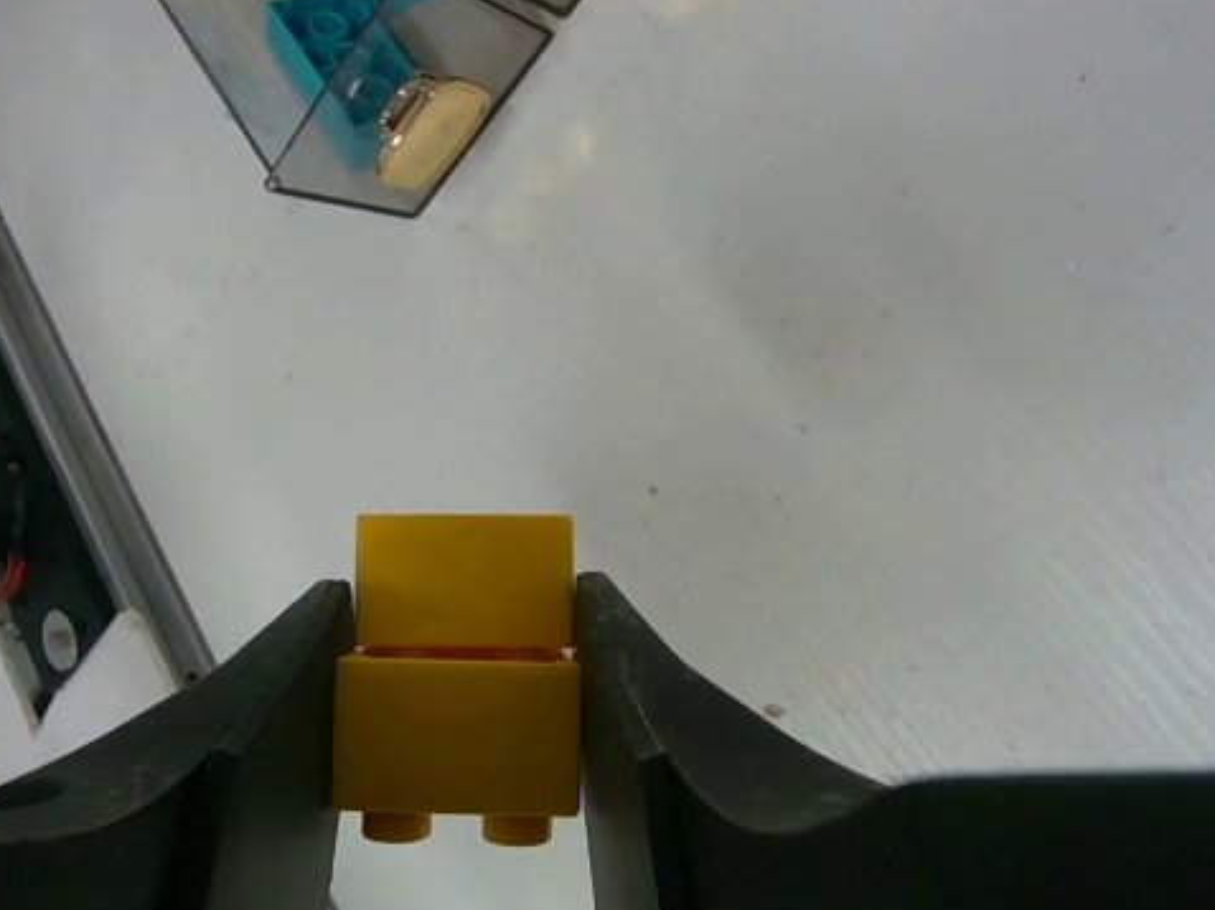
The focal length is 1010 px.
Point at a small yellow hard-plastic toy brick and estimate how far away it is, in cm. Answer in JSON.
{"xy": [456, 728], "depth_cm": 12.9}
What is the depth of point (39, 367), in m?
0.504
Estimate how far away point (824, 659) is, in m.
0.267
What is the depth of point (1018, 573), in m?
0.238
